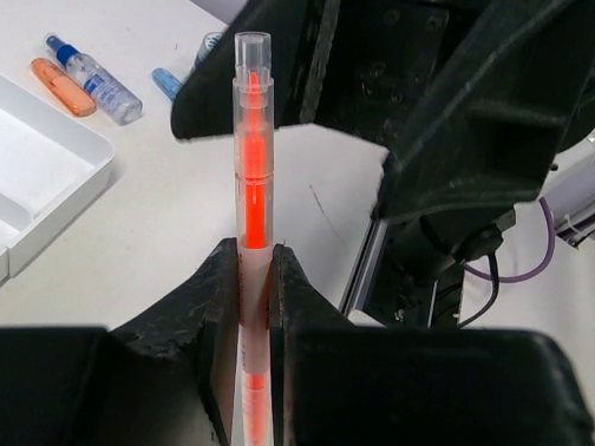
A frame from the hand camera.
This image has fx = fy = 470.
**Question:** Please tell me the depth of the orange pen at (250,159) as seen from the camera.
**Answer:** around 11.2 cm

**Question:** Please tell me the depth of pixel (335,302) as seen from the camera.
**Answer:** around 46.8 cm

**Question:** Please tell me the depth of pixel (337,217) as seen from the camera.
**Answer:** around 54.2 cm

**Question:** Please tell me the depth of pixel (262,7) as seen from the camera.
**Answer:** around 13.1 cm

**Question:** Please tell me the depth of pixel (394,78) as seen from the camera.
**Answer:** around 16.3 cm

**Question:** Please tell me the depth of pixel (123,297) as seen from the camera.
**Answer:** around 37.1 cm

